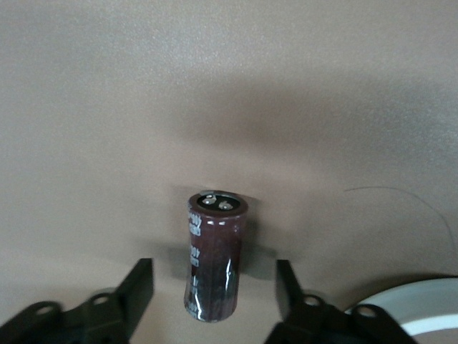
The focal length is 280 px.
Question: The dark electrolytic capacitor at (217, 215) closer than 1 inch to the fingertips? Reply YES or NO.
Answer: NO

